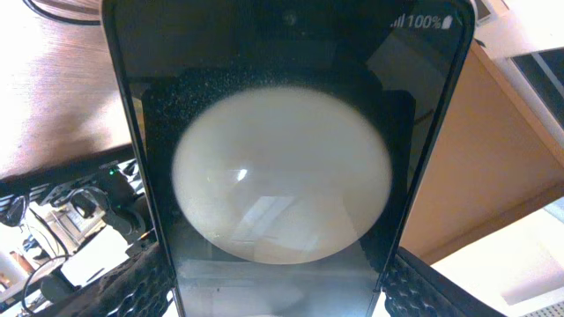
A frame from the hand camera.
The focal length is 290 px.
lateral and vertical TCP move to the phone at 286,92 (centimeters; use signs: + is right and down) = (0.2, -5.8)
